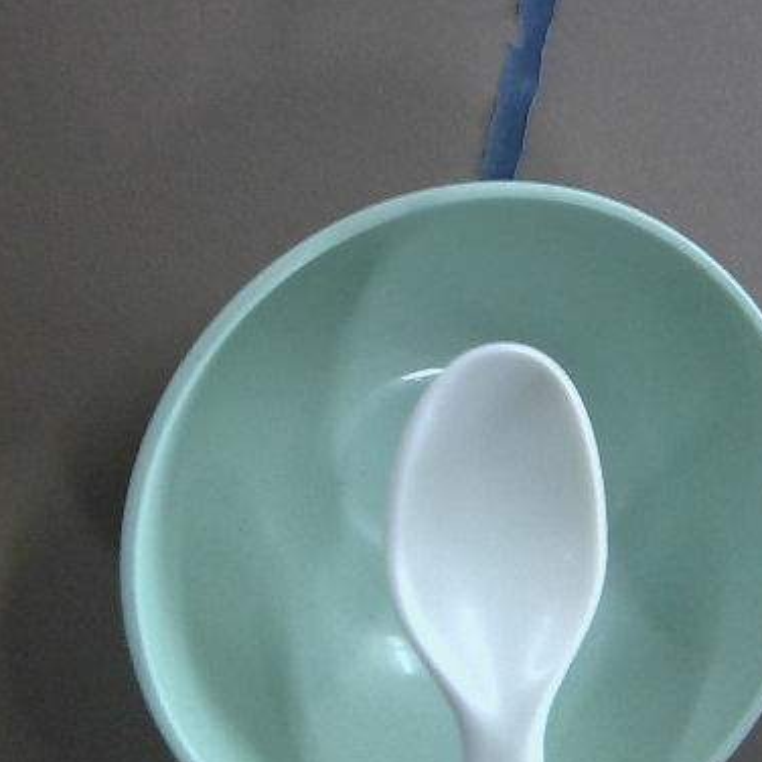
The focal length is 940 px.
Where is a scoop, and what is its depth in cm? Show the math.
Position in the image: (499, 493)
Endpoints: (392, 590), (600, 590)
Size in the image = 600 − 392 = 208 px
Real size ≈ 3.3 cm
Distance = focal length × real size / size in the image = 940 × 3.3 / 208 = 14.9 cm
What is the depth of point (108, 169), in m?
0.20
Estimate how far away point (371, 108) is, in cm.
21.5
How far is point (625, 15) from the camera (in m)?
0.23
